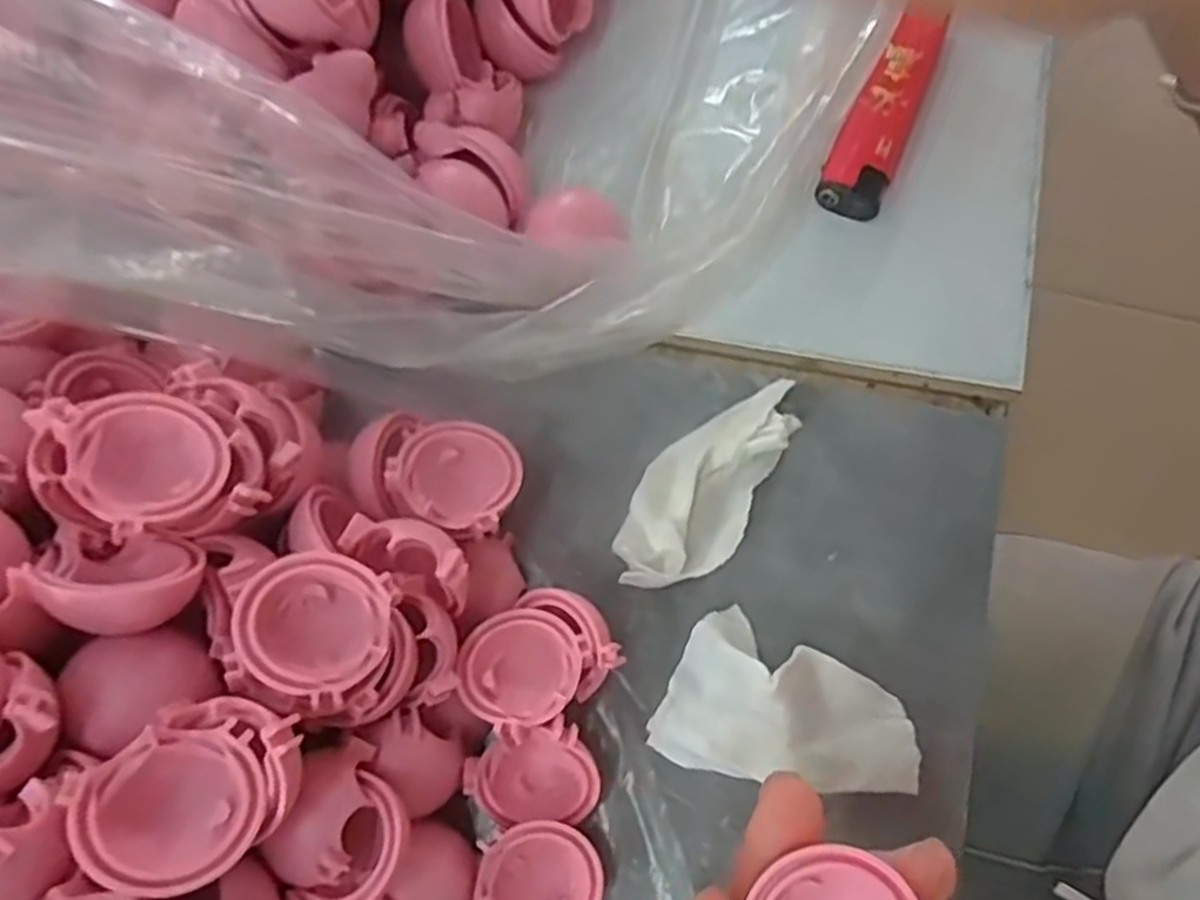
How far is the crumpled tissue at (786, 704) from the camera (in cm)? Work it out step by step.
Endpoints: (672, 673), (917, 790)
Actual size ≈ 6.9 cm
Size in the image = √((917 - 672)² + (790 - 673)²) = 272 px
Focal length ≈ 810 px
Distance from the camera = focal length · actual size / size in the image = 810 · 6.9 / 272 = 20.5 cm
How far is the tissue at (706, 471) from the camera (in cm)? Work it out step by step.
Endpoints: (780, 378), (671, 586)
Actual size ≈ 6.4 cm
Size in the image = √((780 - 671)² + (586 - 378)²) = 235 px
Distance from the camera = focal length · actual size / size in the image = 810 · 6.4 / 235 = 22.1 cm
